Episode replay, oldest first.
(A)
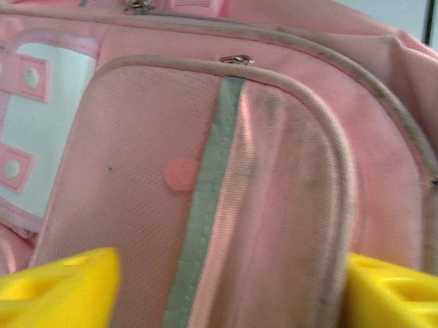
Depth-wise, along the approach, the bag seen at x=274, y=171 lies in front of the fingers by 0.5in.
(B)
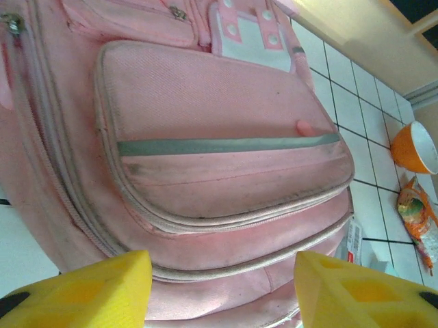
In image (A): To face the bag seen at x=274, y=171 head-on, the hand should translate 0.7in right and 1.2in up.
